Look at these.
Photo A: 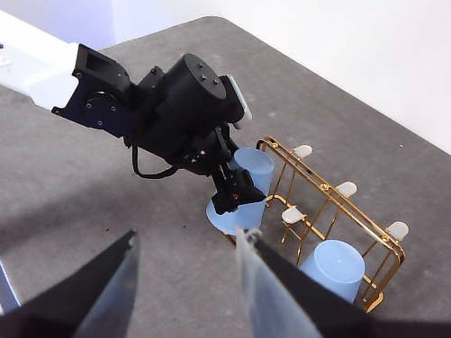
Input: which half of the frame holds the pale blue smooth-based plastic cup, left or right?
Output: Right
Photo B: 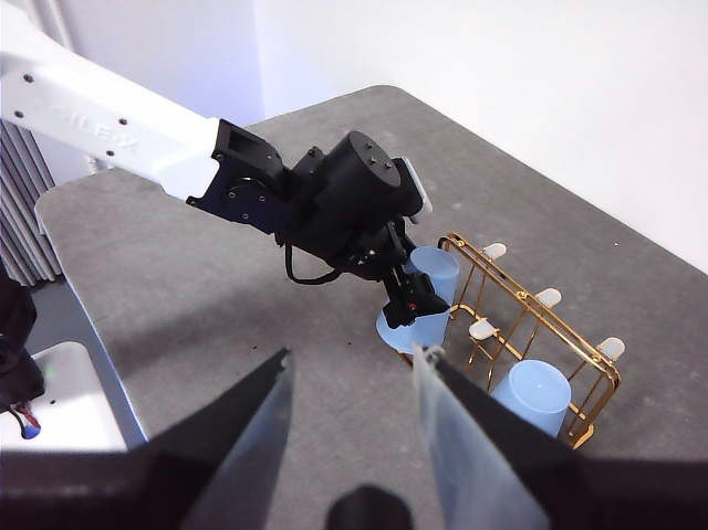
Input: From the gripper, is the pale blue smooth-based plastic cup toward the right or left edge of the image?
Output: Right
